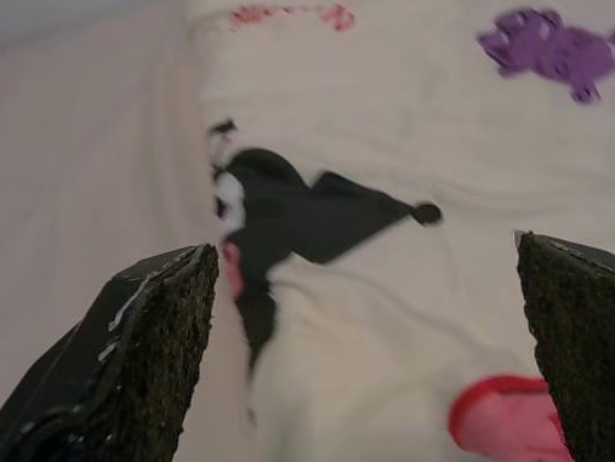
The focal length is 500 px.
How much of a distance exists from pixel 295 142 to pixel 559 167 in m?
0.173

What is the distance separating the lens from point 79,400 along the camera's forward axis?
5.8cm

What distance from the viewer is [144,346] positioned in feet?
0.230

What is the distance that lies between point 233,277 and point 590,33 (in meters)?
0.316

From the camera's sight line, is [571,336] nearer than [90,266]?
Yes

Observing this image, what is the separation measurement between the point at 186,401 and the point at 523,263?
0.074 meters

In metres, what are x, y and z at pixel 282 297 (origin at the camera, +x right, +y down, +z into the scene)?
(-0.014, 0.037, 0.281)

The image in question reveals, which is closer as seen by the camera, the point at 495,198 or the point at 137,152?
the point at 495,198

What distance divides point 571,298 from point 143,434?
0.071 metres

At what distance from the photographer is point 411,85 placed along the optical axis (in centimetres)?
36.5

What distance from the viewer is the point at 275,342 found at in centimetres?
26.8

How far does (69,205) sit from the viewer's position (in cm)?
46.2

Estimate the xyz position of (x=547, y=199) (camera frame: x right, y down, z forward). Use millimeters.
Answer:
(138, -18, 280)

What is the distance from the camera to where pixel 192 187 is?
1.383 ft

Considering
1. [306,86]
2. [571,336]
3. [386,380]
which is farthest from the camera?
[306,86]

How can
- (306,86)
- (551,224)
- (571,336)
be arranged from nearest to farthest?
(571,336) < (551,224) < (306,86)

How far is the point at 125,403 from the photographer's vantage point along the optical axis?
6.5 cm

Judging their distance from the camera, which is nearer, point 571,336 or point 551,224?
point 571,336

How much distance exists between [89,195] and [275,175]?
21.9 cm

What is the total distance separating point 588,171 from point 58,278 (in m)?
0.394

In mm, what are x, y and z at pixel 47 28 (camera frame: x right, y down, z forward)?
(-415, -325, 787)

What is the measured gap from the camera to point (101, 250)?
0.414 metres

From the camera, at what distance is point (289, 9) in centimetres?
46.9
